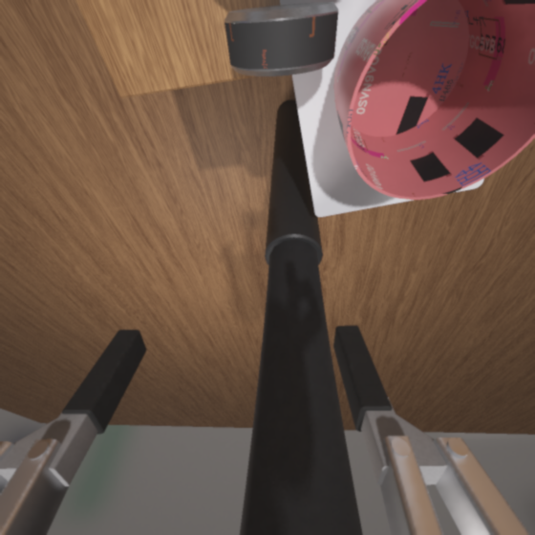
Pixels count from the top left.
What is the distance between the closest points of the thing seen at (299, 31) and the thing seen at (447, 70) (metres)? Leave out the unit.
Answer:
0.008
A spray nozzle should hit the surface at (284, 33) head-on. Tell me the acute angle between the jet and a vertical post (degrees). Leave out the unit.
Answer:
3
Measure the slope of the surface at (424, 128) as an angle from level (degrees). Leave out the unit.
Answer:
84
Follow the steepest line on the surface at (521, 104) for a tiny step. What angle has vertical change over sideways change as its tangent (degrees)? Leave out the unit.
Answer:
89
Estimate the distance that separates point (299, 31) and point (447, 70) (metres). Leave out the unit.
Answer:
0.168
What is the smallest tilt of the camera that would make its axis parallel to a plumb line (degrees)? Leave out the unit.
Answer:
46
